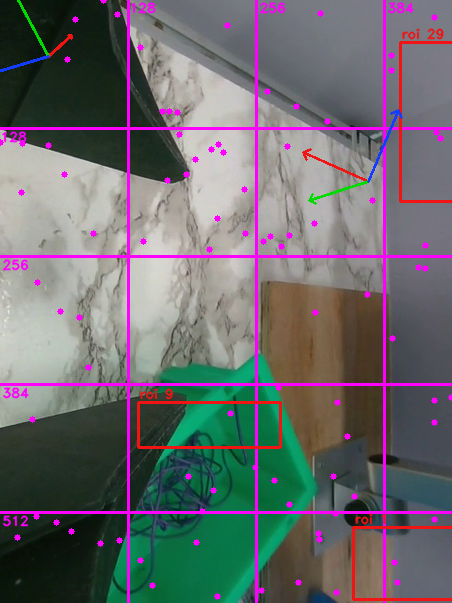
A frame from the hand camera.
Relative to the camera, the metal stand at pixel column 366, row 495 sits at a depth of 352 mm.
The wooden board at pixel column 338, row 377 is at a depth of 402 mm.
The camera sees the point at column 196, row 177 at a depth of 309 mm.
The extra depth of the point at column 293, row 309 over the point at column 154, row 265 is 79 mm.
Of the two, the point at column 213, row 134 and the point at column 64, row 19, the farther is the point at column 213, row 134.
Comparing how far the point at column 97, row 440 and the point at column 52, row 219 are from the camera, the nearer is the point at column 97, row 440.
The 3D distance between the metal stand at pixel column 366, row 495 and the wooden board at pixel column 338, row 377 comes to 116 mm.
